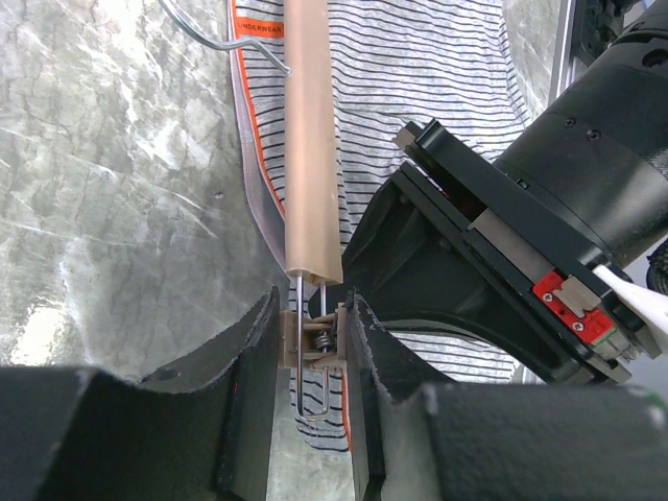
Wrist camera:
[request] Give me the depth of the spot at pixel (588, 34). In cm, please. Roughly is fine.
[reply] 40 cm
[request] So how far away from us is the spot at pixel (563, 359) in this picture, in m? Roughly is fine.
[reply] 0.11 m
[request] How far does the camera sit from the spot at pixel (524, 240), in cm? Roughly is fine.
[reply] 12 cm
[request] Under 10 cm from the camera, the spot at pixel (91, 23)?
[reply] no
